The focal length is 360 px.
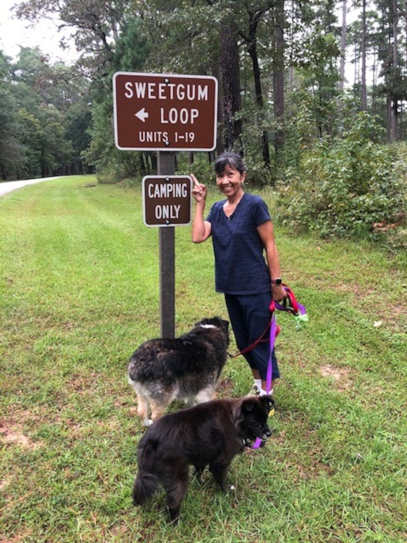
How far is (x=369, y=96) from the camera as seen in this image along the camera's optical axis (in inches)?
1635

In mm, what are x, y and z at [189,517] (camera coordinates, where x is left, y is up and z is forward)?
(77, -1376, 2045)

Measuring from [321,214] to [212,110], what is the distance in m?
5.31

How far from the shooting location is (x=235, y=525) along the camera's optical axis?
201 cm

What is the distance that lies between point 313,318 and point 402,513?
2.56 m

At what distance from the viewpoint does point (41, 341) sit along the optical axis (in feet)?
13.1

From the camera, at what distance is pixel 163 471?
6.15 feet

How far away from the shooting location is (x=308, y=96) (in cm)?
973

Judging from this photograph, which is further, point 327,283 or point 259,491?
point 327,283

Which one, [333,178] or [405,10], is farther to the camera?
[405,10]

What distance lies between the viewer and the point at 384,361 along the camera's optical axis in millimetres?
3568

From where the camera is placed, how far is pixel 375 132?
7406 mm

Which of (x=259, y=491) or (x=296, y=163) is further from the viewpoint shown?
(x=296, y=163)

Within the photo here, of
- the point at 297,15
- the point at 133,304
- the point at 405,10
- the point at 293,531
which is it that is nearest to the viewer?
the point at 293,531

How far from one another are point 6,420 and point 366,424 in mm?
2750

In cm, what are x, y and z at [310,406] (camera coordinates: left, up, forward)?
(-86, -110, 295)

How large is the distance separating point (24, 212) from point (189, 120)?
12.2 metres

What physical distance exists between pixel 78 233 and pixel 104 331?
5.78m

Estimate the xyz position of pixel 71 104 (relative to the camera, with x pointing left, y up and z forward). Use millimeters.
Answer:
(16682, 21131, 46125)

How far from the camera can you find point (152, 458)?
1886mm

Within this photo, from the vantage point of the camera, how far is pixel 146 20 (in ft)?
49.1

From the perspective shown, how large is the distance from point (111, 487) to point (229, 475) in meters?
0.73

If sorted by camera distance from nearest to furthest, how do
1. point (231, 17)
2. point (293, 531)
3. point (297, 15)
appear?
point (293, 531) < point (231, 17) < point (297, 15)
